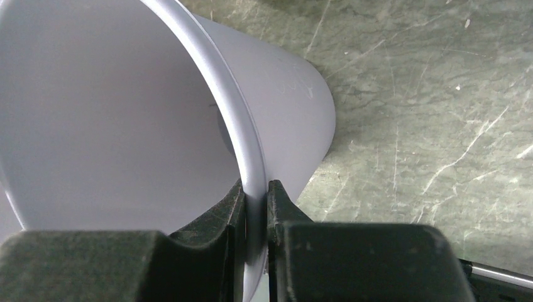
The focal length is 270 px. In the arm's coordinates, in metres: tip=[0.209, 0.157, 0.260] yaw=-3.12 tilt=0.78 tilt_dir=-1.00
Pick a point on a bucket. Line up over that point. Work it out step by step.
Bucket: pixel (158, 107)
Where the gripper would land: (288, 167)
Gap right in the image ≈ -0.157 m
Gap up in the image ≈ 0.032 m
Image right, in the arm's axes = (cos(yaw), sin(yaw)) = (cos(-3.12), sin(-3.12)) = (-1.000, -0.022)
Image up, in the arm's axes = (-sin(yaw), cos(yaw)) = (0.022, -1.000)
Move = gap right · image right + gap up · image up = -0.157 · (-1.000, -0.022) + 0.032 · (0.022, -1.000) = (0.158, -0.029) m
New position = tip + move = (0.209, 0.157) + (0.158, -0.029) = (0.367, 0.128) m
Length of the move = √(0.158² + (-0.029)²) = 0.161 m
Lined up already (within 0.02 m)? 0.161 ≥ 0.02, so no
